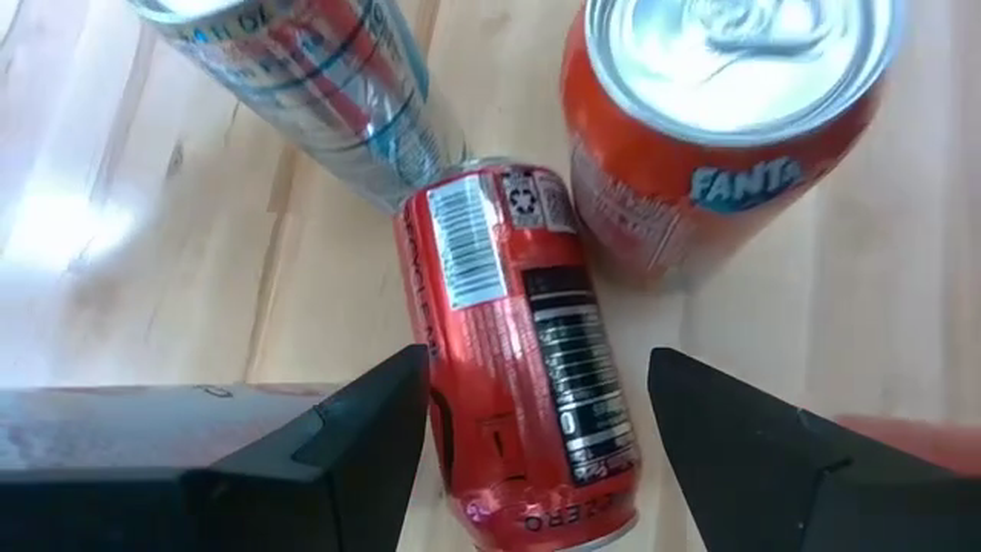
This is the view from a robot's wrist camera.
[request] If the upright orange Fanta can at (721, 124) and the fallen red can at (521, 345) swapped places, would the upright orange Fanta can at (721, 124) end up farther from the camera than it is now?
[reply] Yes.
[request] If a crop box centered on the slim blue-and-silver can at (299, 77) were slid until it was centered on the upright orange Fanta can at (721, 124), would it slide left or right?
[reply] Right.
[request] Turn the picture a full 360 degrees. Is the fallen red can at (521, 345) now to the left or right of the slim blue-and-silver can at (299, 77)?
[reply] Right.
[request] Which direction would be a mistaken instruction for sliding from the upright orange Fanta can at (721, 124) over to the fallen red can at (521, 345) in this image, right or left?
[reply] Right.
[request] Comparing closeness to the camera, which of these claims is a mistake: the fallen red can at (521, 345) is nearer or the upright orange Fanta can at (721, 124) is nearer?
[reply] The fallen red can is nearer.
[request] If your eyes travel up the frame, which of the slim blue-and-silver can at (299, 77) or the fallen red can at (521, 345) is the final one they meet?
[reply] The slim blue-and-silver can.
